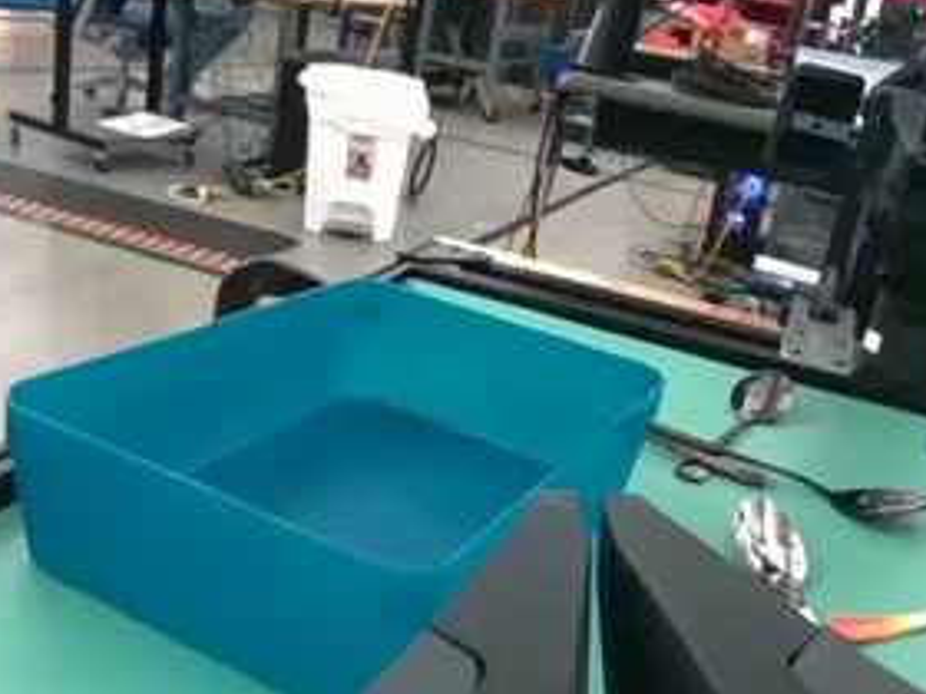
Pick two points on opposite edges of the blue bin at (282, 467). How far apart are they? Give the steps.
True size ≈ 26.3 cm
Opposite edges: (60, 581), (661, 395)
Apparent size = sqrt((661 - 60)^2 + (581 - 395)^2) = 629 px
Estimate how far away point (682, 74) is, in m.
1.203
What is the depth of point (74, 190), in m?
3.990
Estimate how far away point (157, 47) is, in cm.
455.8
